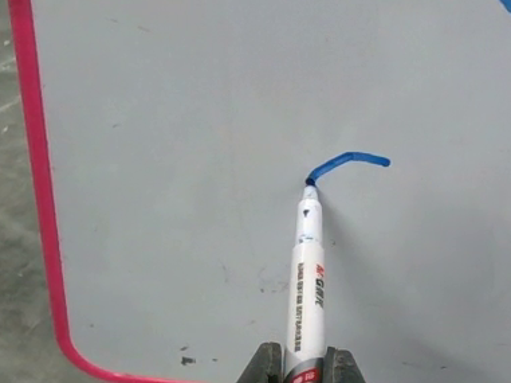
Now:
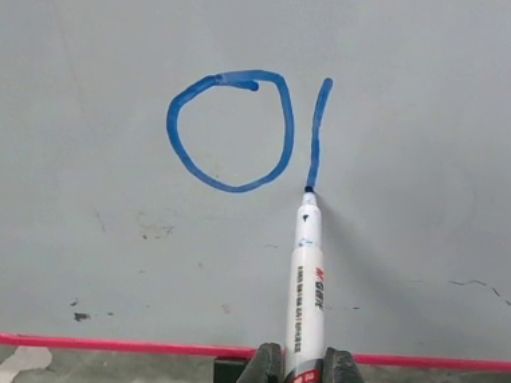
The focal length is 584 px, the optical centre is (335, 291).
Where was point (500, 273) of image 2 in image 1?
out of view
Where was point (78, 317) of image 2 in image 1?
[185, 361]
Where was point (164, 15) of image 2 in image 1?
[320, 101]
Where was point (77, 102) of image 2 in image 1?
[229, 170]
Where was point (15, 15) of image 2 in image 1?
[194, 96]
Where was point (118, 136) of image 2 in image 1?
[259, 200]
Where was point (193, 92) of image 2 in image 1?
[333, 165]
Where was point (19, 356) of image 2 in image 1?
out of view
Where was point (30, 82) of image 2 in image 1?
[193, 151]
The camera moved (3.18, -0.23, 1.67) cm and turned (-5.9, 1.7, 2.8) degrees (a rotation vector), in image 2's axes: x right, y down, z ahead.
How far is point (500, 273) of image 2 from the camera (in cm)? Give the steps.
In image 1: out of view, so can't triangulate
Depth ≈ 23.1 cm
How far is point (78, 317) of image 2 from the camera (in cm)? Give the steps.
In image 1: (185, 361)
Lens distortion: small
Without the rotation = (185, 361) rotated by (5.9, -1.7, -2.8) degrees = (170, 309)
Shift in x = 170 - 78 = 92 px
Pixels from centre = 170 - 335 = -165 px
Depth = (focal length · move right - pixels from centre · move ahead) / shift = (584 · 3.18 - (-165) · 1.67) / 92 = (1857.12 - (-275.55)) / 92 = 2132.67 / 92 = 23.2 cm
